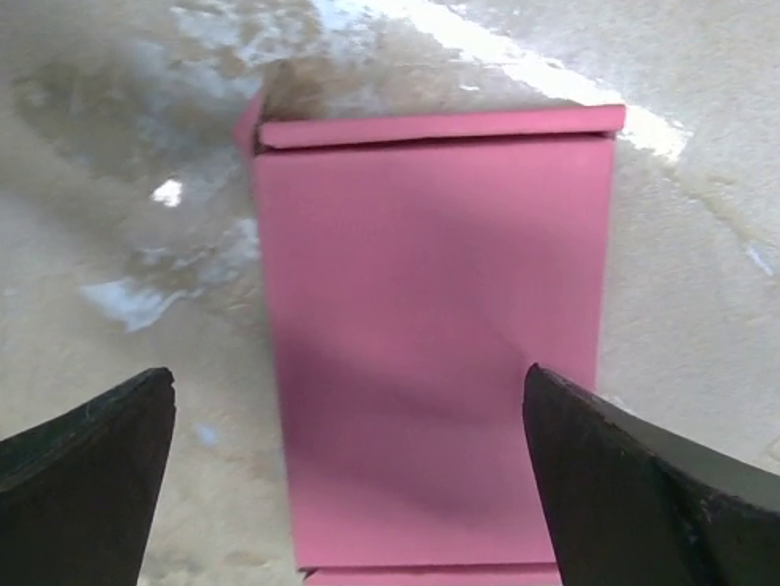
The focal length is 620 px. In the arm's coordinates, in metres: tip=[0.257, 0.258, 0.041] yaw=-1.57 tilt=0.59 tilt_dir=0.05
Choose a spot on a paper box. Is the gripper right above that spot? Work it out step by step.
Paper box: pixel (435, 360)
Where the gripper would land: (347, 370)
Gap right in the picture: about 0.021 m
Gap up in the picture: about 0.003 m
Picture right, in the arm's axes = (cos(yaw), sin(yaw)) = (cos(-1.57), sin(-1.57)) = (0.001, -1.000)
Picture up, in the arm's axes = (-sin(yaw), cos(yaw)) = (1.000, 0.001)
Move = gap right * picture right + gap up * picture up = 0.021 * (0.001, -1.000) + 0.003 * (1.000, 0.001) = (0.003, -0.021) m
Target = tip + move = (0.257, 0.258) + (0.003, -0.021) = (0.260, 0.237) m
Distance to move = sqrt(0.003^2 + (-0.021)^2) = 0.021 m
Lined up (within 0.02 m)? 0.021 >= 0.02, so no
